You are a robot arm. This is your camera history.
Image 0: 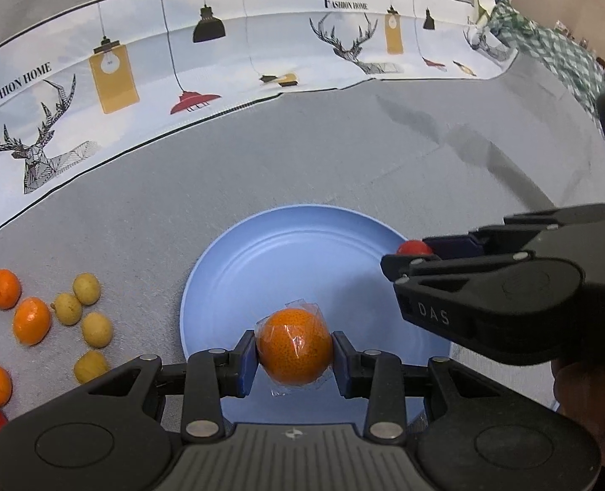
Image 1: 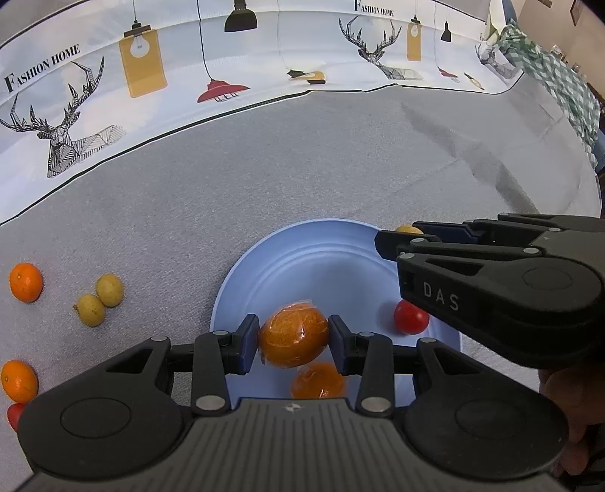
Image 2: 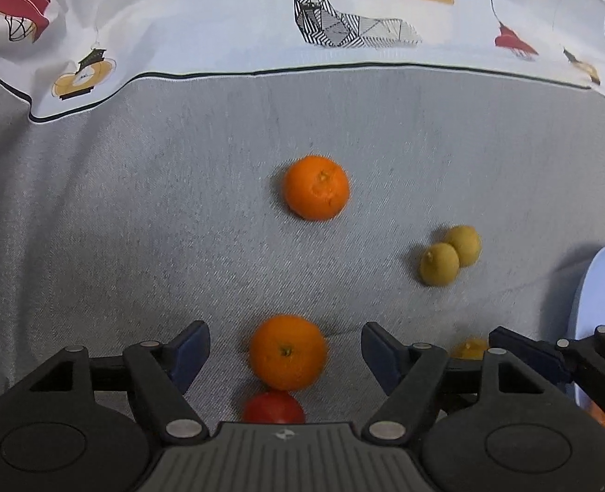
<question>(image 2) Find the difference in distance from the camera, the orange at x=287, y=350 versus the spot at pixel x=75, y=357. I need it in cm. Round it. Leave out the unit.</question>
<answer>7</answer>
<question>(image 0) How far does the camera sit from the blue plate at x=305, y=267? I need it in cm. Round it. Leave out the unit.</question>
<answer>26</answer>
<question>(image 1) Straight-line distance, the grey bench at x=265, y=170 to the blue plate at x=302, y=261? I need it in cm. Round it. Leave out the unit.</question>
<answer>12</answer>
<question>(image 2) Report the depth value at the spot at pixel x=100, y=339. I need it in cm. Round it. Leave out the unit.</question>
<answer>17</answer>
